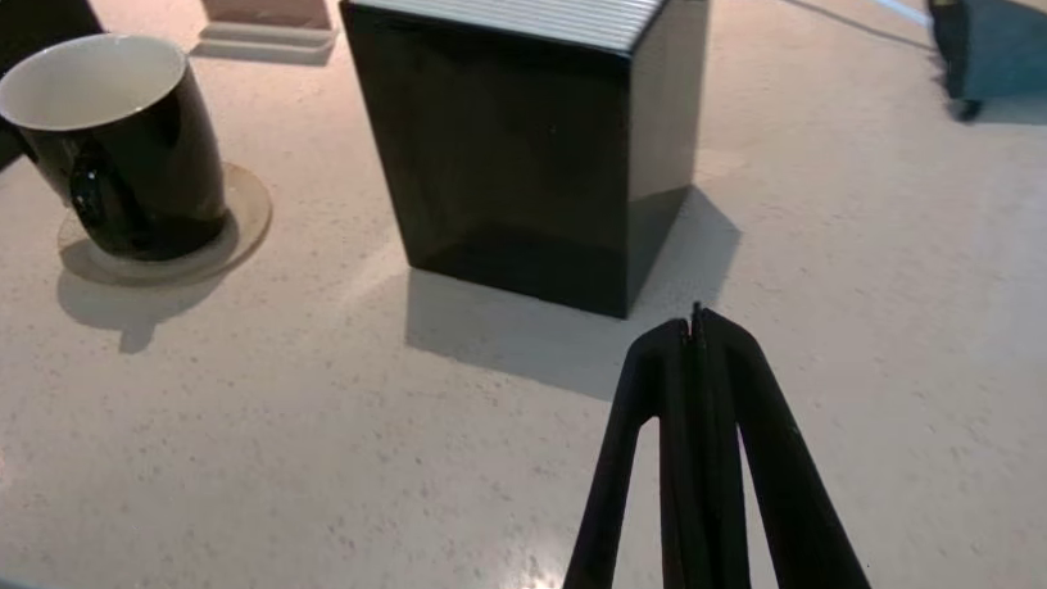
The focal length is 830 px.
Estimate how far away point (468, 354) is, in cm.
42.9
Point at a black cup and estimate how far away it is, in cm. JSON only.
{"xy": [114, 143], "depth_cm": 39.7}
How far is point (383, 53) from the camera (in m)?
0.367
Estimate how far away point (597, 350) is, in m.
0.434
